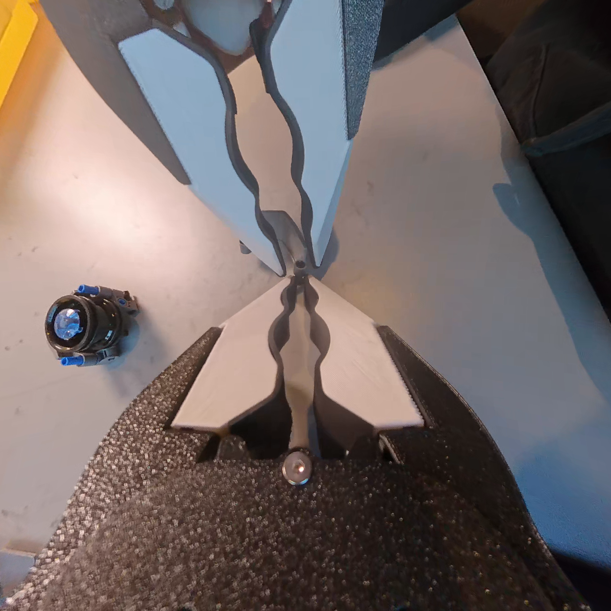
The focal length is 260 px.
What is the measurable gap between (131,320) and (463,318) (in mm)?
208

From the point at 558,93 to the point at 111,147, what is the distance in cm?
31.2

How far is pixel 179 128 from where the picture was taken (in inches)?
3.47

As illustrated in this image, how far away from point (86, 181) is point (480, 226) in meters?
0.30

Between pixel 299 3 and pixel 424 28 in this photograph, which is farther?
pixel 424 28

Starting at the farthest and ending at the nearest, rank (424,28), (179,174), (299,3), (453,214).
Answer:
(424,28) > (453,214) > (179,174) > (299,3)

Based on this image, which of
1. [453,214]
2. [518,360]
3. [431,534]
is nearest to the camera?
[431,534]

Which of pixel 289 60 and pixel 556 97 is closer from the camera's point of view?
pixel 289 60

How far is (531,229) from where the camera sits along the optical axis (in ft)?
0.52

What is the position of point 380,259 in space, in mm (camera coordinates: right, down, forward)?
(48, -29, 164)

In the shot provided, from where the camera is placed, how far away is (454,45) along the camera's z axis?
0.21 meters

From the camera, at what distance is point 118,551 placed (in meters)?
0.04

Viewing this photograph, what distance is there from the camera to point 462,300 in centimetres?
15.1

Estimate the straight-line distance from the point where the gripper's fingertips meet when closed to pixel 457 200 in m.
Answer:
0.12

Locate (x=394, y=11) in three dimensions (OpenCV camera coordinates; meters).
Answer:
(0.069, -0.228, 0.199)

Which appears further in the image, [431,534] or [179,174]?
[179,174]

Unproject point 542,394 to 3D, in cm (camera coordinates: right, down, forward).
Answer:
(12.3, 4.6, 13.3)

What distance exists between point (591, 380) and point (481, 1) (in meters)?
0.31

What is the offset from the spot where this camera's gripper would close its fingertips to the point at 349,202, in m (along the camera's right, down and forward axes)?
(0.031, -0.057, 0.025)

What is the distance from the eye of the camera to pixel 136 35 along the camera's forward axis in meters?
0.07

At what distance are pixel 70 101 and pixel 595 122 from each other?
1.270 ft

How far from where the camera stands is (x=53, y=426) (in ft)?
0.51

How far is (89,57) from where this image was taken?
0.242ft

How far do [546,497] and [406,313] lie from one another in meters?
0.11

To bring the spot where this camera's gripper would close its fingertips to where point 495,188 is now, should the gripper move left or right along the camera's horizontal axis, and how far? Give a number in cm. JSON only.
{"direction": "right", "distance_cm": 12.5}

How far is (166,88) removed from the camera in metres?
0.08

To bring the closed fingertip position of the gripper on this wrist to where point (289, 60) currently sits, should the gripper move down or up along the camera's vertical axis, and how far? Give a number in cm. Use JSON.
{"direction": "up", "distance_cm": 6.4}
